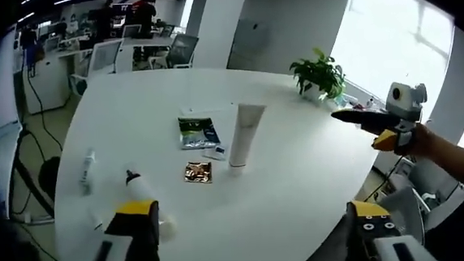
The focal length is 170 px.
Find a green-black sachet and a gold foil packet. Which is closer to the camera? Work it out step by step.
Green-black sachet: at (196, 131), depth ≈ 50.5 cm
Gold foil packet: at (198, 172), depth ≈ 38.1 cm
Comparison: 38.1 < 50.5
Answer: gold foil packet
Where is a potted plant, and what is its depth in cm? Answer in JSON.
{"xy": [319, 77], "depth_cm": 102.3}
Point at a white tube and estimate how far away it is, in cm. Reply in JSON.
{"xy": [245, 135], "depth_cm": 34.6}
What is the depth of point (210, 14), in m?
2.338
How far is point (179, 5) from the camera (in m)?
4.081
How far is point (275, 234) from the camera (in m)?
0.292
